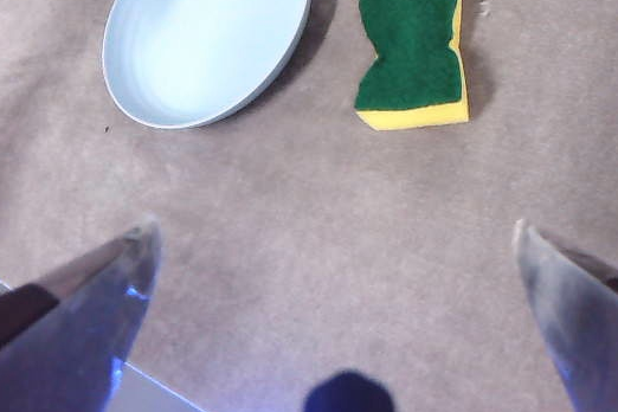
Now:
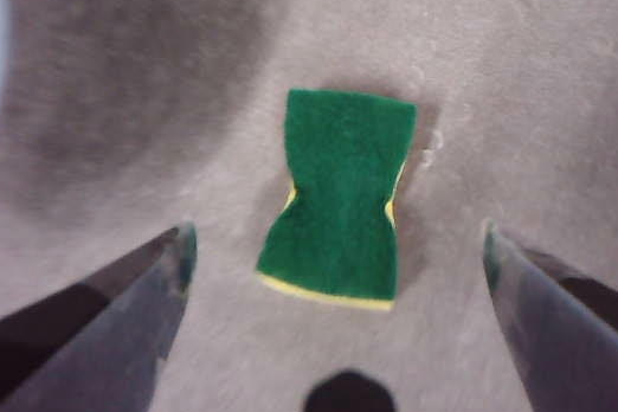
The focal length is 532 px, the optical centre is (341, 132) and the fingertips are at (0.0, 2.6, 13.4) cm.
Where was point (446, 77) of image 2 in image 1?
out of view
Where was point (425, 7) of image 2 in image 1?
out of view
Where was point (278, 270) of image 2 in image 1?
[369, 102]
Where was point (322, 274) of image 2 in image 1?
[402, 93]
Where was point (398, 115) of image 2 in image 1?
out of view
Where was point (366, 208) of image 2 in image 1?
[429, 43]
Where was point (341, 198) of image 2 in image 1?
[408, 41]
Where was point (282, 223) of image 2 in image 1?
[369, 73]
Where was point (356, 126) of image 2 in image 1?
out of view
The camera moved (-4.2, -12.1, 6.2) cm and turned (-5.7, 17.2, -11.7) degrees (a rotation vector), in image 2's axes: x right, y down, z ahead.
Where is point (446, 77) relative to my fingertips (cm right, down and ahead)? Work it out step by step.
Match in image 1: out of view, so can't triangulate
Depth by eye ≈ 30.4 cm
Right of the camera = (x - centre x) · depth / focal length = (446 - 341) · 30.4 / 532 = 6.0 cm
Down from the camera = (y - centre y) · depth / focal length = (77 - 132) · 30.4 / 532 = -3.1 cm
From the fingertips = (right, down, depth) - fingertips = (6.0, -3.1, 30.4) - (0.0, 2.6, 13.4) = (6.0, -5.7, 17.0) cm
Is that point where the fingertips would close? no
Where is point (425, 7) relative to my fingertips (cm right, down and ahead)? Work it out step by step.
Match in image 1: out of view, so can't triangulate
Depth by eye ≈ 31.7 cm
Right of the camera = (x - centre x) · depth / focal length = (425 - 341) · 31.7 / 532 = 5.0 cm
Down from the camera = (y - centre y) · depth / focal length = (7 - 132) · 31.7 / 532 = -7.4 cm
From the fingertips = (right, down, depth) - fingertips = (5.0, -7.4, 31.7) - (0.0, 2.6, 13.4) = (5.0, -10.0, 18.3) cm
Is that point where the fingertips would close? no
